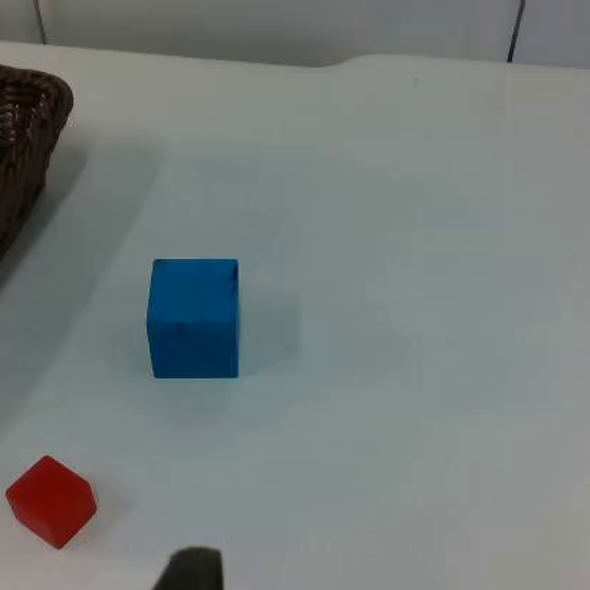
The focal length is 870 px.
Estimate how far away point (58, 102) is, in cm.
56.2
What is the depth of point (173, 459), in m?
0.472
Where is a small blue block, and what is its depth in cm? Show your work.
Pixel: (193, 310)
Opposite edges: (192, 259), (192, 377)
Apparent size = 377 - 259 = 118 px
Actual size ~ 6.8 cm
Distance from the camera = focal length * actual size / apparent size = 870 * 6.8 / 118 = 50.1 cm
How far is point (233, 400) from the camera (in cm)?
49.9
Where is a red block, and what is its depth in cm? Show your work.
Pixel: (52, 500)
Opposite edges: (24, 473), (79, 528)
Apparent size = sqrt((79 - 24)**2 + (528 - 473)**2) = 78 px
Actual size ~ 3.9 cm
Distance from the camera = focal length * actual size / apparent size = 870 * 3.9 / 78 = 43.5 cm
